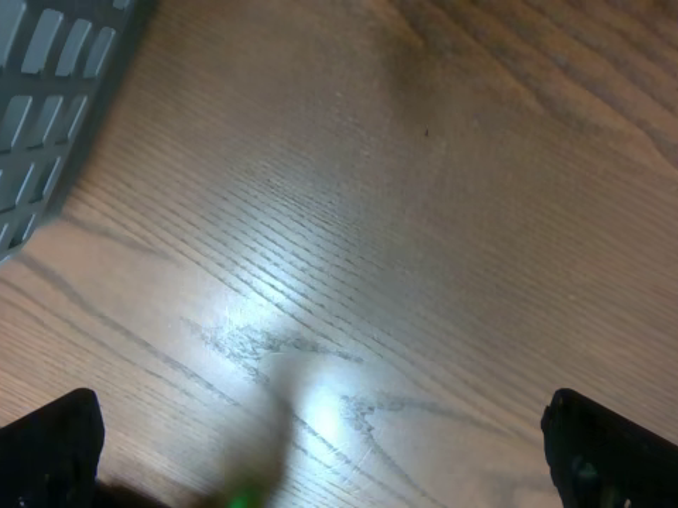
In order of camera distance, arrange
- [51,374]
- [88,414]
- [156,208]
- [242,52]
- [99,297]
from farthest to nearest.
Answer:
[51,374] → [99,297] → [156,208] → [242,52] → [88,414]

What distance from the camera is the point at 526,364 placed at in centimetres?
29.5

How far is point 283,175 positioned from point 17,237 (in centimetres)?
15.5

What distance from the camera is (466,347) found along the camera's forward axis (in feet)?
0.970

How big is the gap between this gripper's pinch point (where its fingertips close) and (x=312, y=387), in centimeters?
22.7

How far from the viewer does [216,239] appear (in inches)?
11.54

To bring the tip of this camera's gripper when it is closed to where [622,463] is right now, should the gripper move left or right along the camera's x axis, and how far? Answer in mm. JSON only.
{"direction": "right", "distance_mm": 48}

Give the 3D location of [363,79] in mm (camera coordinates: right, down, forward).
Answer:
(14, -99, 260)

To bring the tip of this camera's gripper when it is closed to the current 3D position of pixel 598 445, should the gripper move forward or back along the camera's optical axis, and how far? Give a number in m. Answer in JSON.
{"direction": "back", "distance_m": 0.018}

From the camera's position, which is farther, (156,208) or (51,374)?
(51,374)

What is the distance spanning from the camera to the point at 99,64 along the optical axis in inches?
8.85

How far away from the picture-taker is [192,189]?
28.6cm

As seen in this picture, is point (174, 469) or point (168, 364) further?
point (174, 469)

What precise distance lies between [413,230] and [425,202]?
0.061ft

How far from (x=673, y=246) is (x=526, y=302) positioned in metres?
0.085

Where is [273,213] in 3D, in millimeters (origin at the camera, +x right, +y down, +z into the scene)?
(-41, -25, 285)

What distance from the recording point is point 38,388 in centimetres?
33.8

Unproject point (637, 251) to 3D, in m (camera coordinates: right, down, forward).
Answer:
(0.172, -0.001, 0.270)

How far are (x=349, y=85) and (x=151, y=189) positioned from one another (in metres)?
0.140

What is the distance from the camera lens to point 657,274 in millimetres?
273

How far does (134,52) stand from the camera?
267 millimetres

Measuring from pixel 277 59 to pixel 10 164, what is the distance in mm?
147

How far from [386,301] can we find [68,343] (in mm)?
233

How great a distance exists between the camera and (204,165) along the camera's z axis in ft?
0.923

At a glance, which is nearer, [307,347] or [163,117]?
[163,117]

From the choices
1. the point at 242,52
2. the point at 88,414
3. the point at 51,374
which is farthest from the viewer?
the point at 51,374

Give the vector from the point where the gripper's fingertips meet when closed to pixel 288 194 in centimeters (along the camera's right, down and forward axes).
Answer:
(-2.6, -7.1, 18.6)
